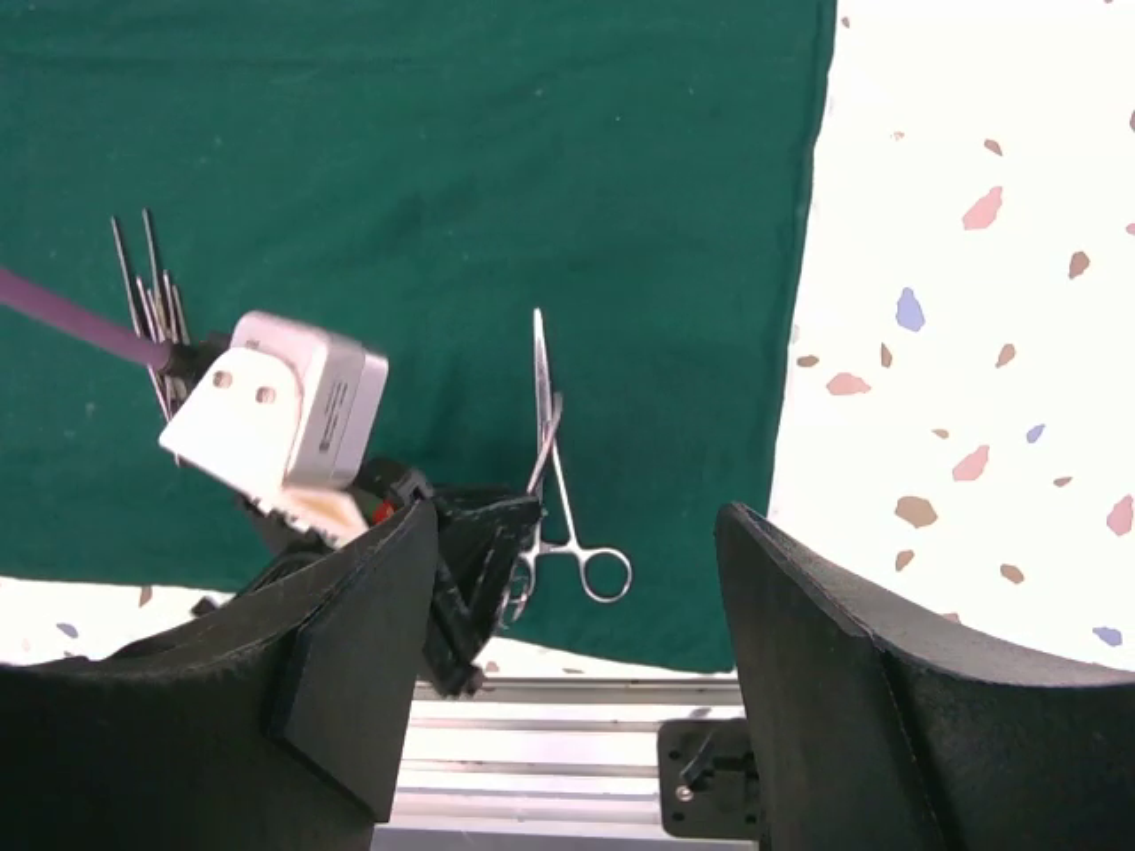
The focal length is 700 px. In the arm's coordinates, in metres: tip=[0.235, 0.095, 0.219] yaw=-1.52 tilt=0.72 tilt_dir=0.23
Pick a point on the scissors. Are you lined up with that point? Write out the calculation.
Scissors: pixel (545, 408)
Where the gripper would land if lowered vertically: (644, 401)
Error right in the picture ≈ -0.051 m
Error up in the picture ≈ -0.004 m
Picture right, in the arm's axes = (cos(yaw), sin(yaw)) = (cos(-1.52), sin(-1.52)) = (0.051, -0.999)
Picture up, in the arm's axes = (-sin(yaw), cos(yaw)) = (0.999, 0.051)
Move = error right × picture right + error up × picture up = -0.051 × (0.051, -0.999) + (-0.004) × (0.999, 0.051) = (-0.007, 0.051) m
Goal = tip + move = (0.235, 0.095) + (-0.007, 0.051) = (0.228, 0.146) m
Distance to move = √((-0.007)² + 0.051²) = 0.051 m
Lined up (within 0.02 m)? 0.051 ≥ 0.02, so no
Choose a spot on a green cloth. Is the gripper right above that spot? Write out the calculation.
Green cloth: pixel (399, 176)
Where the gripper would land if lowered vertically: (644, 401)
Error right in the picture ≈ -0.122 m
Error up in the picture ≈ 0.112 m
Picture right, in the arm's axes = (cos(yaw), sin(yaw)) = (cos(-1.52), sin(-1.52)) = (0.051, -0.999)
Picture up, in the arm's axes = (-sin(yaw), cos(yaw)) = (0.999, 0.051)
Move = error right × picture right + error up × picture up = -0.122 × (0.051, -0.999) + 0.112 × (0.999, 0.051) = (0.106, 0.128) m
Goal = tip + move = (0.235, 0.095) + (0.106, 0.128) = (0.341, 0.223) m
Distance to move = √(0.106² + 0.128²) = 0.166 m
Lined up (within 0.02 m)? 0.166 ≥ 0.02, so no
